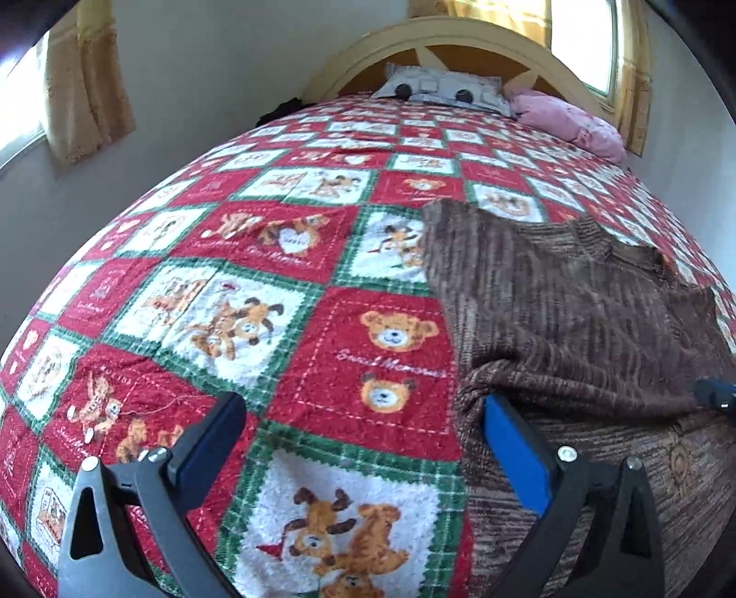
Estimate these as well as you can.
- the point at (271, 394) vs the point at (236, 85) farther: The point at (236, 85)
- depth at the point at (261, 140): 454 millimeters
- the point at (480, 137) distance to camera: 490 millimeters
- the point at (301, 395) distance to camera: 121 millimeters
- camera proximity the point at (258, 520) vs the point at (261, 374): The point at (258, 520)
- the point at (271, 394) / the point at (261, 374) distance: 12 millimeters
